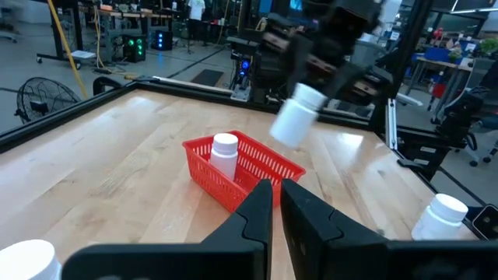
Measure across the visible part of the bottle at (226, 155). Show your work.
Actual size ≈ 3.7 cm
Edges: (211, 153), (236, 157)
Size in pixels = √((236 − 211)² + (157 − 153)²) = 25 px
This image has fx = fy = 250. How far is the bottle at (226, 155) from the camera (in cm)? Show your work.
Depth = focal length × actual size / size in pixels = 250 × 3.7 / 25 = 37.0 cm
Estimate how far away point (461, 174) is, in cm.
239.1
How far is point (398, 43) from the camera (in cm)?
65.4
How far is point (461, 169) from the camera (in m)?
2.509
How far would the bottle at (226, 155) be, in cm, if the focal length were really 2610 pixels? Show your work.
Depth = focal length × actual size / size in pixels = 2610 × 3.7 / 25 = 386.3 cm
